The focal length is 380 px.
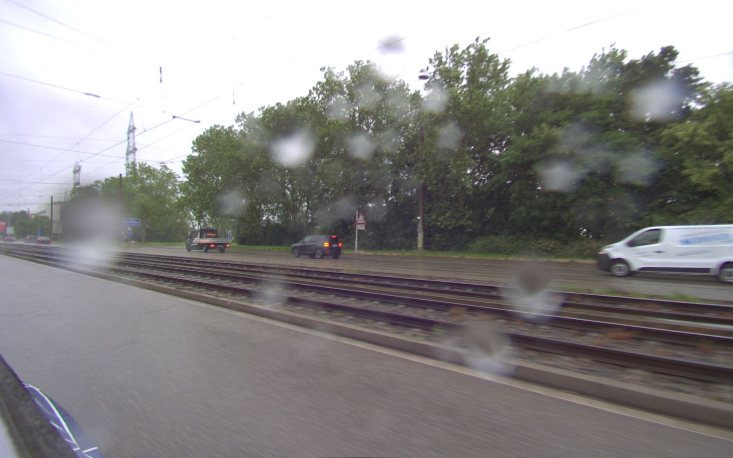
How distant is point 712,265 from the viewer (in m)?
12.7

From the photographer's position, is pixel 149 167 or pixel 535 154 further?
pixel 149 167

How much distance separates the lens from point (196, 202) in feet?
162

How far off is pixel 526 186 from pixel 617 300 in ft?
52.8

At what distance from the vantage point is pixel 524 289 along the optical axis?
9.04m

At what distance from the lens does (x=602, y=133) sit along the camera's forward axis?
2093cm

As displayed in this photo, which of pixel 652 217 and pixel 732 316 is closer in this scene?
pixel 732 316

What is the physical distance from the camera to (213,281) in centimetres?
1135

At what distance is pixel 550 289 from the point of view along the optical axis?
28.8 feet

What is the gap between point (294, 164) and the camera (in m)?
35.4

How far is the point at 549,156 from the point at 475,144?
8.53 meters

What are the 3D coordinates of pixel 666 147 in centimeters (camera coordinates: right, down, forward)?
(1540, -393, 1917)

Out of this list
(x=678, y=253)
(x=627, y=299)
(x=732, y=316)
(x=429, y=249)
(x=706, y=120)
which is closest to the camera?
(x=732, y=316)

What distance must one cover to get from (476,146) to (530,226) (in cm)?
695

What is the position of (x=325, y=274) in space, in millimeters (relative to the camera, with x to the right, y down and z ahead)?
(-1068, 1386, 11471)

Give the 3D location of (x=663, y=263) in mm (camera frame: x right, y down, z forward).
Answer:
(11001, 1278, 13826)

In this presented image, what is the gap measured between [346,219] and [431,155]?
1558cm

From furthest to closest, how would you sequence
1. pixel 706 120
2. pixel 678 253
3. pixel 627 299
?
pixel 706 120 > pixel 678 253 > pixel 627 299

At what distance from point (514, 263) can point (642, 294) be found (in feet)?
42.9

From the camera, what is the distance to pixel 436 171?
25414 mm

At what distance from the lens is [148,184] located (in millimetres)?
67084

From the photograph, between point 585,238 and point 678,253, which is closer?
point 678,253

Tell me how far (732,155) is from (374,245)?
24166mm
